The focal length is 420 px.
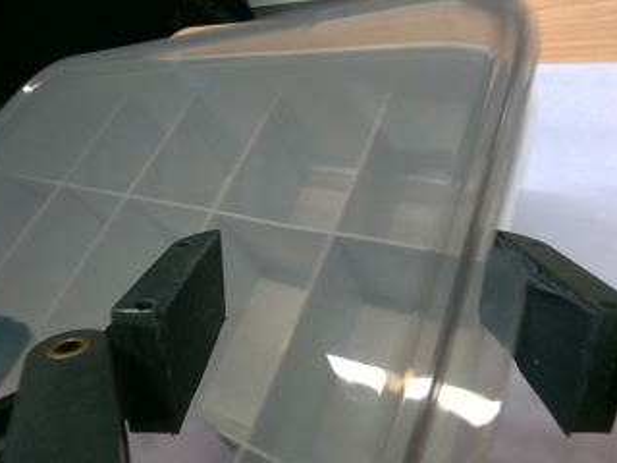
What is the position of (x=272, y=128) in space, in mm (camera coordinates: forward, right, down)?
(216, -18, -53)

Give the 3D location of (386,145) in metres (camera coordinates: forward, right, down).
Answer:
(0.189, 0.035, -0.039)

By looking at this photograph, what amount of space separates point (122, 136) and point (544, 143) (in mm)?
244

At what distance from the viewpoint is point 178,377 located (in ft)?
0.24

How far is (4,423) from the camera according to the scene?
0.06 meters

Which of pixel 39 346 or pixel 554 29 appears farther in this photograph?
pixel 554 29

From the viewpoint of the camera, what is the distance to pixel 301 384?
0.501 feet

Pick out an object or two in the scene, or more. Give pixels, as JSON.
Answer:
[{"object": "box", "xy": [247, 145]}]

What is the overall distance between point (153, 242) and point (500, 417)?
189 mm

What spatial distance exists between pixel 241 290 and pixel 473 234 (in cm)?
14.3

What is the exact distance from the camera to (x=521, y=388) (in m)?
0.16

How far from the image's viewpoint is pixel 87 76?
0.937ft

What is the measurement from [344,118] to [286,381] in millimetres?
130

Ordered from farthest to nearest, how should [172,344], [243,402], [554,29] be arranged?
[554,29], [243,402], [172,344]

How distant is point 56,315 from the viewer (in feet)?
0.65

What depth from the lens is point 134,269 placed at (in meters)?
0.23

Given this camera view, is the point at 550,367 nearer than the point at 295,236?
Yes

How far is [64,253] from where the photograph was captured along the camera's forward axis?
0.22 metres
